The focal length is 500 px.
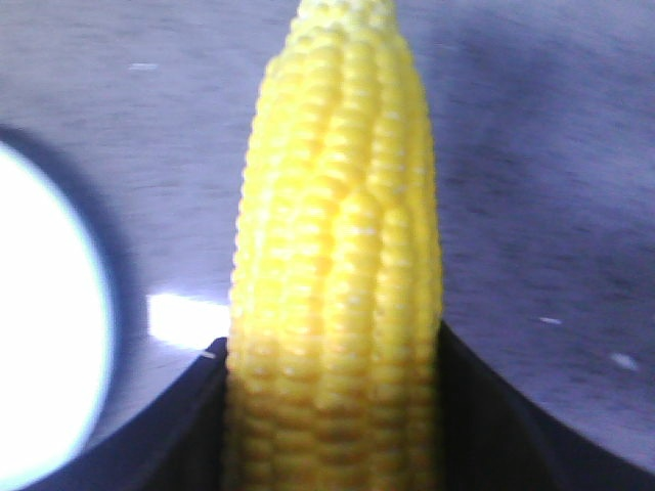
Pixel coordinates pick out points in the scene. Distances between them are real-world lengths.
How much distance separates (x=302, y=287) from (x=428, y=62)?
0.493ft

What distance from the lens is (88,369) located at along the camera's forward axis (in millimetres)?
217

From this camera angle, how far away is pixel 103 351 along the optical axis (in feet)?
0.714

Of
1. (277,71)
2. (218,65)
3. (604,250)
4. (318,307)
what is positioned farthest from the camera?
(218,65)

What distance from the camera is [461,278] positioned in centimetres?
20.8

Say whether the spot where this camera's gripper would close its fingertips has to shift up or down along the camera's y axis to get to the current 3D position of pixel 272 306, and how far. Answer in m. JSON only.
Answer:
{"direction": "up", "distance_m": 0.019}

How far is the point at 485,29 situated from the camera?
204mm

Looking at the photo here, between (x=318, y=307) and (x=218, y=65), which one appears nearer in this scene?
(x=318, y=307)

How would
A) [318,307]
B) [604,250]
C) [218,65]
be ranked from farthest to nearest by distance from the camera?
[218,65] > [604,250] > [318,307]

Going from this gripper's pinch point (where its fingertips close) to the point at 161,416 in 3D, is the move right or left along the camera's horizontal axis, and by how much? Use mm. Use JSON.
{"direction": "left", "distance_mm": 29}

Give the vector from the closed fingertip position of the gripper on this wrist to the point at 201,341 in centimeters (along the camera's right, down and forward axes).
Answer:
(-5.8, 1.6, 10.9)

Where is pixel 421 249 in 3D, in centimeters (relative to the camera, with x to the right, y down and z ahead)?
(1.9, 0.3, 9.8)

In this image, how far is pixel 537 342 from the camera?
0.203 m

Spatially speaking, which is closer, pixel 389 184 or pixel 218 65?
pixel 389 184

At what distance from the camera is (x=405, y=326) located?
0.302 feet

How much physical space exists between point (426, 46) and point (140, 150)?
133mm

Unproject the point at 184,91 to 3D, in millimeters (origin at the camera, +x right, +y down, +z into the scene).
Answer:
(-62, -63, 226)

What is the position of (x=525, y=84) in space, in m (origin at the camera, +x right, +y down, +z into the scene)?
(0.080, -0.059, 0.201)

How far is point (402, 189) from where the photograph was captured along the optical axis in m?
0.098

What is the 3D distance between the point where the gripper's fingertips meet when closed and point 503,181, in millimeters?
123

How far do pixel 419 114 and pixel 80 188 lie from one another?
7.19 inches

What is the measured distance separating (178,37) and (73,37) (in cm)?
5.1

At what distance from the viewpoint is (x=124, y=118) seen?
23.1 cm

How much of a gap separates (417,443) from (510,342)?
13.1 centimetres

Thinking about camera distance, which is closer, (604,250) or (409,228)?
(409,228)

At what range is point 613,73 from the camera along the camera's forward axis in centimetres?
19.6

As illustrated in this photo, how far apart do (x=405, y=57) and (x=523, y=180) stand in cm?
11.1
